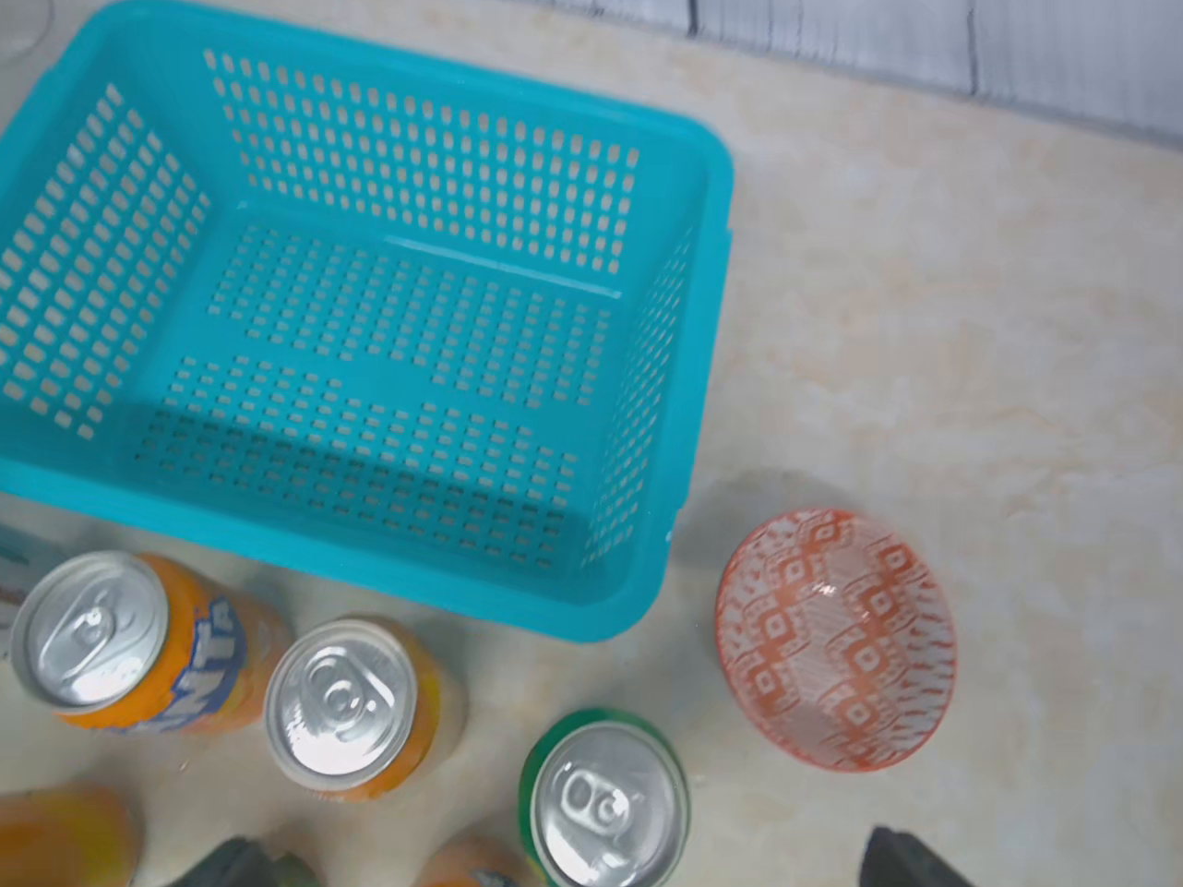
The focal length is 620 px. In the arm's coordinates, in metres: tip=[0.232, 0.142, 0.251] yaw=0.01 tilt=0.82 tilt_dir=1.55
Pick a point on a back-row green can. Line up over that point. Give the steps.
Back-row green can: at (603, 809)
Going straight down, the gripper lands at: (561, 783)
Gap right in the image ≈ 0.015 m
Gap up in the image ≈ -0.008 m
Image right, in the arm's axes = (cos(yaw), sin(yaw)) = (cos(0.01), sin(0.01)) = (1.000, 0.010)
Image up, in the arm's axes = (-sin(yaw), cos(yaw)) = (-0.010, 1.000)
Move = gap right × image right + gap up × image up = 0.015 × (1.000, 0.010) + (-0.008) × (-0.010, 1.000) = (0.015, -0.008) m
Goal = tip + move = (0.232, 0.142) + (0.015, -0.008) = (0.247, 0.134) m
Length of the move = √(0.015² + (-0.008)²) = 0.017 m
Lined up before moving (within 0.02 m)? 0.017 < 0.02, so yes
